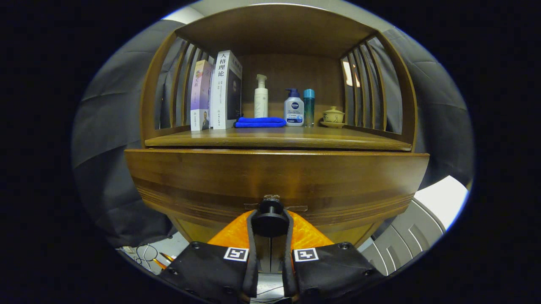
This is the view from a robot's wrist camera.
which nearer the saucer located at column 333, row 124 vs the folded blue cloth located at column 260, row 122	the folded blue cloth
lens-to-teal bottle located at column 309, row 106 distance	15.3in
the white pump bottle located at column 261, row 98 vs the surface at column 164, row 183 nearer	the surface at column 164, row 183
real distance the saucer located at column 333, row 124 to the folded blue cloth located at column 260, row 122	9.0in
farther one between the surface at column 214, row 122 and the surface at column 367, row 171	the surface at column 214, row 122
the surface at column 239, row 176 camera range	5.6in
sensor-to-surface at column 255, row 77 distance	17.4in
